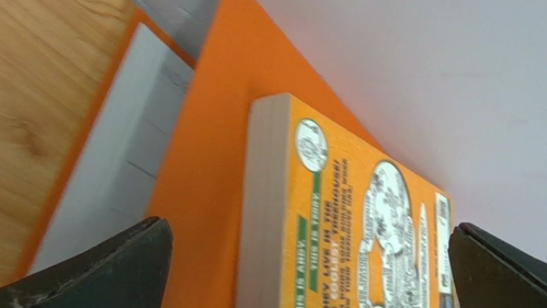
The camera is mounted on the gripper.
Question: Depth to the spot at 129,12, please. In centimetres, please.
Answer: 24.6 centimetres.

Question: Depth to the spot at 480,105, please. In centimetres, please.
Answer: 25.2 centimetres.

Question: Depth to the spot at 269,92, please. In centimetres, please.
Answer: 22.8 centimetres.

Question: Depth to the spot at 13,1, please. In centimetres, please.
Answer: 20.0 centimetres.

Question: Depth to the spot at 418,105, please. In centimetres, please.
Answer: 26.5 centimetres.

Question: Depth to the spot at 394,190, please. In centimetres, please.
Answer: 26.2 centimetres.

